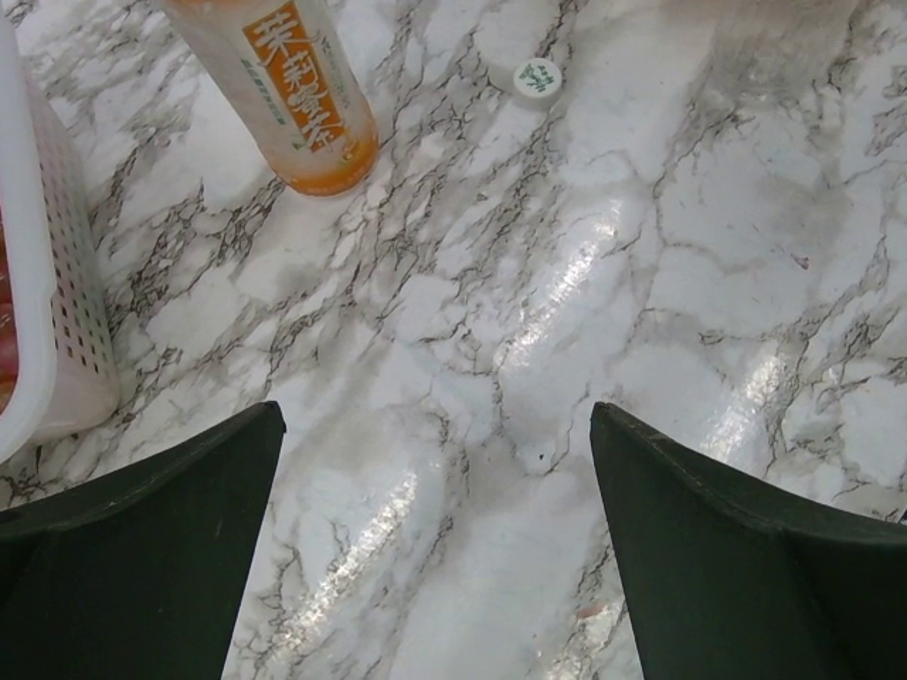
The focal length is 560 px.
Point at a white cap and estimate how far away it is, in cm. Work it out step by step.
Pixel: (536, 77)
Endpoints: (513, 83), (561, 83)
Size in the image = 561 - 513 = 48 px
True size: about 2.9 cm
Depth = focal length * true size / size in the image = 560 * 2.9 / 48 = 33.8 cm
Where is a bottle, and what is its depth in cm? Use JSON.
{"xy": [272, 53], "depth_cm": 22.0}
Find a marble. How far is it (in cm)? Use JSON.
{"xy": [669, 251], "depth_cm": 31.2}
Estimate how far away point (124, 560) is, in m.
0.078
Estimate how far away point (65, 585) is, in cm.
6.7
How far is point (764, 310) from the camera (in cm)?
30.0
